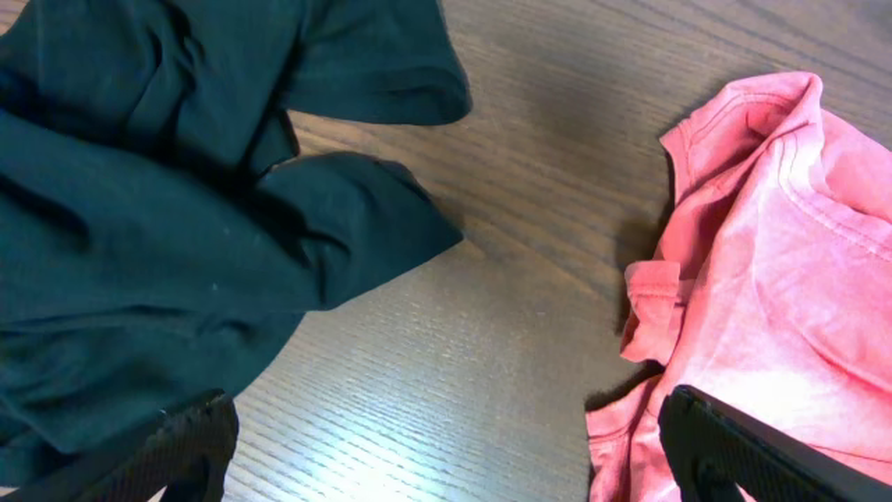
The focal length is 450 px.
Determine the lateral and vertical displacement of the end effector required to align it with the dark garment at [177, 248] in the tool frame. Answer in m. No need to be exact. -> 0.15 meters to the left, then 0.03 meters down
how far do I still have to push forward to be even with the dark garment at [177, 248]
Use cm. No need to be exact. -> about 15 centimeters
